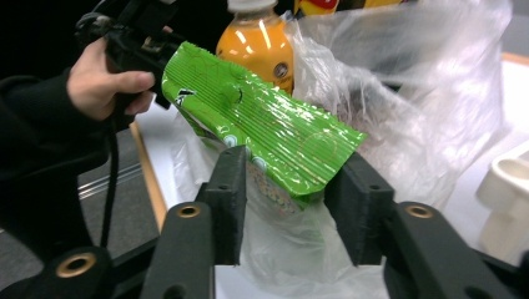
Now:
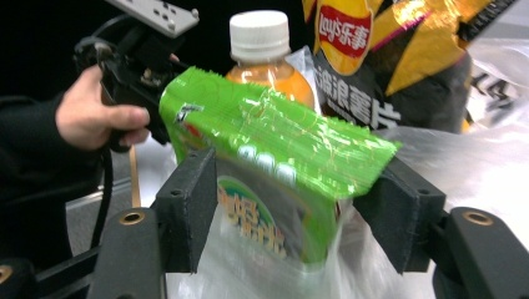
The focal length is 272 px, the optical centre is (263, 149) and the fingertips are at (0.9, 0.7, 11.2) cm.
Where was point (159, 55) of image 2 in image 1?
[157, 22]
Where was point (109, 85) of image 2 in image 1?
[113, 55]
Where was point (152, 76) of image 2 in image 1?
[152, 44]
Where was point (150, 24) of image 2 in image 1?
out of view
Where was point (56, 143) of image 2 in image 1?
[70, 112]
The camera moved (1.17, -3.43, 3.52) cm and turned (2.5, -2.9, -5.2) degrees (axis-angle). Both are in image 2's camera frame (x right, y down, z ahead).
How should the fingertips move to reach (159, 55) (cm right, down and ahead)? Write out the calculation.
Match in image 1: (157, 22)
Lens distortion: small
Without the rotation = (157, 22) rotated by (-2.5, 2.9, 5.2) degrees = (185, 30)
Disparity in x = 185 - 159 = 26 px
Pixels from centre = 185 - 263 = -78 px
Depth = (focal length * move right - pixels from centre * move ahead) / disparity = (272 * 1.17 - (-78) * 3.52) / 26 = (318.24 - (-274.56)) / 26 = 592.8 / 26 = 22.8 cm
Right of the camera = (x - centre x) * depth / focal length = (159 - 263) * 22.8 / 272 = -8.7 cm
Down from the camera = (y - centre y) * depth / focal length = (55 - 149) * 22.8 / 272 = -7.9 cm
Offset = (right, down, depth) - fingertips = (-8.7, -7.9, 22.8) - (0.9, 0.7, 11.2) = (-9.6, -8.6, 11.6) cm
Between the fingers? no
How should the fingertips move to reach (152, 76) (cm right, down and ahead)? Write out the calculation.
Match in image 1: (152, 44)
Lens distortion: small
Without the rotation = (152, 44) rotated by (-2.5, 2.9, 5.2) degrees = (178, 51)
Disparity in x = 178 - 152 = 26 px
Pixels from centre = 178 - 263 = -85 px
Depth = (focal length * move right - pixels from centre * move ahead) / disparity = (272 * 1.17 - (-85) * 3.52) / 26 = (318.24 - (-299.2)) / 26 = 617.44 / 26 = 23.7 cm
Right of the camera = (x - centre x) * depth / focal length = (152 - 263) * 23.7 / 272 = -9.7 cm
Down from the camera = (y - centre y) * depth / focal length = (76 - 149) * 23.7 / 272 = -6.4 cm
Offset = (right, down, depth) - fingertips = (-9.7, -6.4, 23.7) - (0.9, 0.7, 11.2) = (-10.6, -7.1, 12.5) cm
Between the fingers? no
